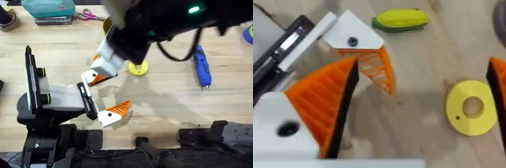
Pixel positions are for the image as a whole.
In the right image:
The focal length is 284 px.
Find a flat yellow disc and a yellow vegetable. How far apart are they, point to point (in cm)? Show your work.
Flat yellow disc: pixel (471, 106), depth ≈ 47.1 cm
Yellow vegetable: pixel (401, 19), depth ≈ 44.6 cm
Offset across the image ≈ 18.3 cm
Depth offset = 47.1 - 44.6 = 2.5 cm
Distance = √(offset across the image² + depth offset²) = √(18.3² + 2.5²) = 18.5 cm
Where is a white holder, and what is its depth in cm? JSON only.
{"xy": [351, 39], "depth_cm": 29.2}
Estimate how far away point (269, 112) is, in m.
0.124
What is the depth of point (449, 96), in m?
0.456
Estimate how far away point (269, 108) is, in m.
0.126
